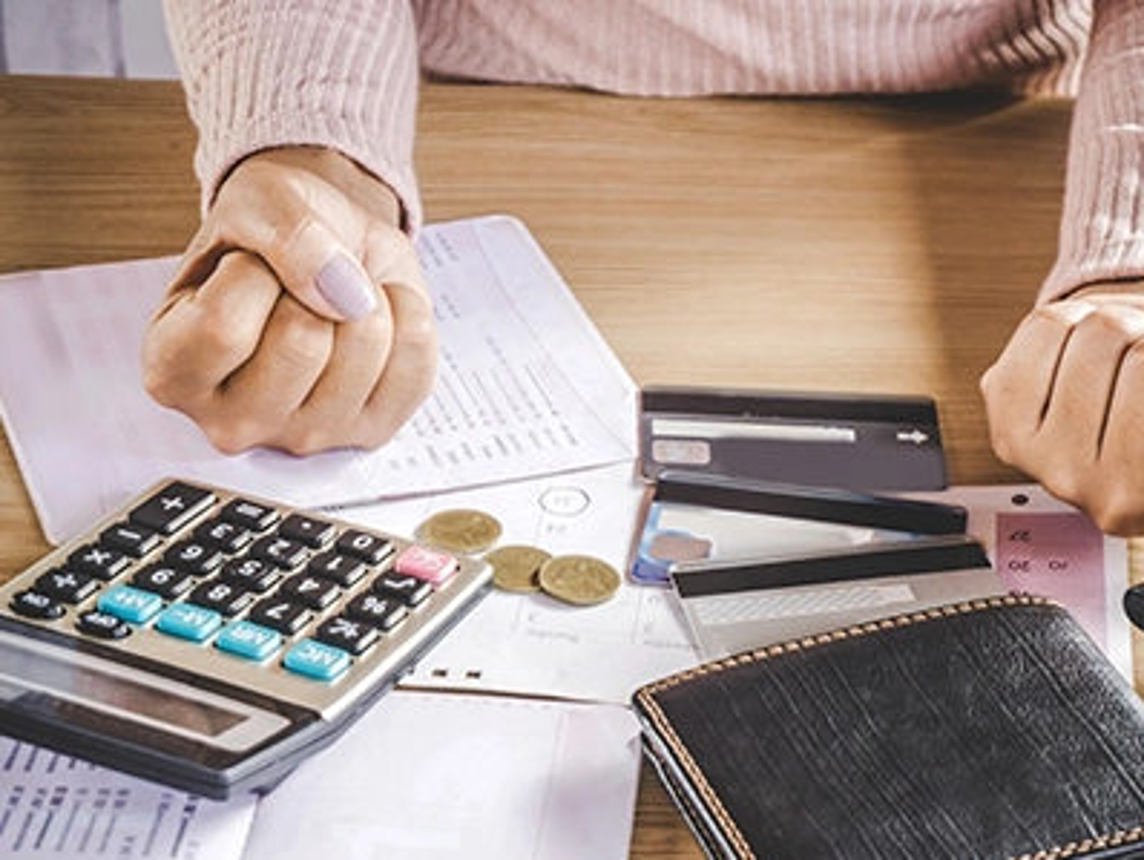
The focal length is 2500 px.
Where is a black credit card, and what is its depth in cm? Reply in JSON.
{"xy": [794, 438], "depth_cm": 68.8}
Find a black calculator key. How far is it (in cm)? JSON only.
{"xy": [173, 507], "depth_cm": 61.7}
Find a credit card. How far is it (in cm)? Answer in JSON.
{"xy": [771, 522], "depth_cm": 65.2}
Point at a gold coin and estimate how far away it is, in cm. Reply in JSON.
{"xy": [579, 579], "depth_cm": 63.2}
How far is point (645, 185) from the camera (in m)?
0.81
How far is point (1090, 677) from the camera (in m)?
0.58
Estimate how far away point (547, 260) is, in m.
0.77
